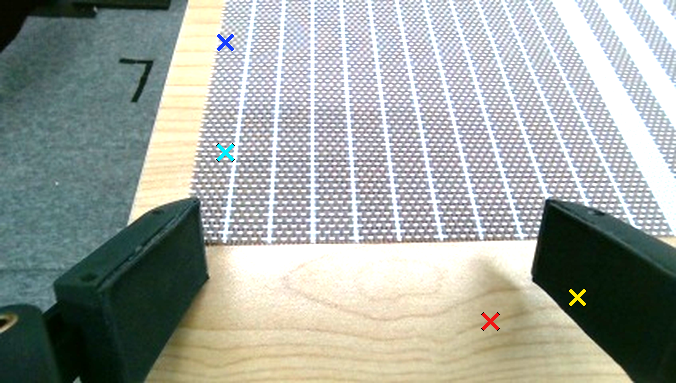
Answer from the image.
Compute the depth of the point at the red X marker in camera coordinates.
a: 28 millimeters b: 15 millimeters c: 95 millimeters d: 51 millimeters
c
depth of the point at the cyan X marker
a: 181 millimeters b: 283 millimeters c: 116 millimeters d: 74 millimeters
c
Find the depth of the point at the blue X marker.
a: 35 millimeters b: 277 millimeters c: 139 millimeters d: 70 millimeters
c
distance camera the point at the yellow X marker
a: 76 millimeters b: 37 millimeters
a
